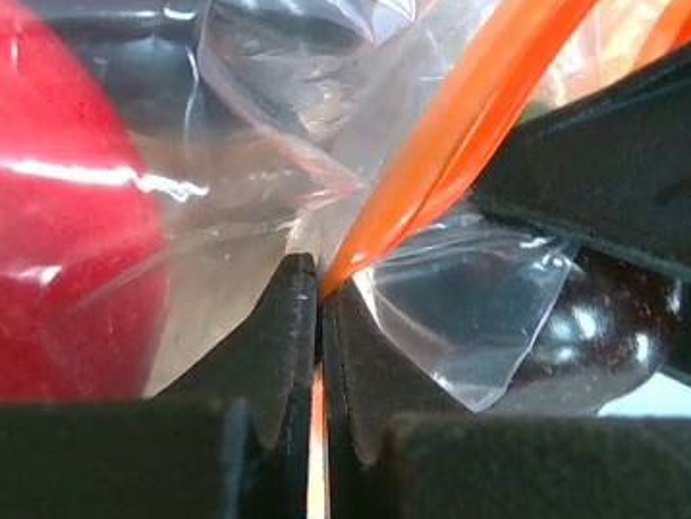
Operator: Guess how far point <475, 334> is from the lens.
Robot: The depth is 15.5 cm.
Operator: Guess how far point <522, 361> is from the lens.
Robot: The depth is 15.8 cm.
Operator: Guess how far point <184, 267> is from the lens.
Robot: The depth is 16.3 cm.
